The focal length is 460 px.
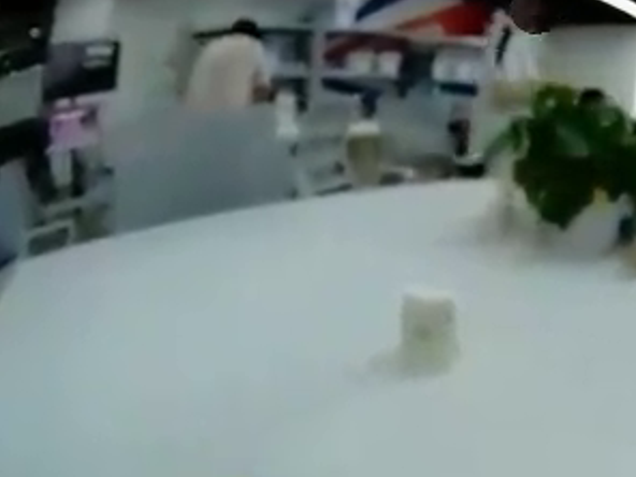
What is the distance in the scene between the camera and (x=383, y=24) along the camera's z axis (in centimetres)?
515.8

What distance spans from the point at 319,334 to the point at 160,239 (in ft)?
1.839

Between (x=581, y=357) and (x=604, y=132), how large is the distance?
1.349 feet

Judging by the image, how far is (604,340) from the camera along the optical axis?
0.450 metres

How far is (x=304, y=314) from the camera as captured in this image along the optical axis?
58.2 centimetres

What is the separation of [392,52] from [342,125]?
3109 millimetres

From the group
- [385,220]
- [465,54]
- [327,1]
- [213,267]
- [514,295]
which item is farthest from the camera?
[465,54]

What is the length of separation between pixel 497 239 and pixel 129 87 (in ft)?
15.819

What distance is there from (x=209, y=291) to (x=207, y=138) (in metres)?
0.554

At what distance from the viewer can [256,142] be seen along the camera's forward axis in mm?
1152

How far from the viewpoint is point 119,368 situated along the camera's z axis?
493 mm

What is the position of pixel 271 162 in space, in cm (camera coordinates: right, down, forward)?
(-12.6, -19.2, 116.8)

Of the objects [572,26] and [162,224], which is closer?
[162,224]

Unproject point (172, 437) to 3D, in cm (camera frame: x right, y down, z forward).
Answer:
(-14.6, 16.7, 37.9)

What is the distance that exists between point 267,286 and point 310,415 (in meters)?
0.299

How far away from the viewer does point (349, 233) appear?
893mm

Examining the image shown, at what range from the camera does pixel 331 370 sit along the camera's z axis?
459 mm

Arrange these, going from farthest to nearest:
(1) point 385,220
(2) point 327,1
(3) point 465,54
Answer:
(3) point 465,54 > (2) point 327,1 > (1) point 385,220

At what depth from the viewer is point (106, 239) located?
3.306 ft

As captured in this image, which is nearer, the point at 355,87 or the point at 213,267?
the point at 213,267

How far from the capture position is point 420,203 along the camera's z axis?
109.7 cm

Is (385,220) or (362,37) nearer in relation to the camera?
(385,220)

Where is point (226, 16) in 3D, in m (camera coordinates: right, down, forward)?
(-1.222, -2.425, 4.661)
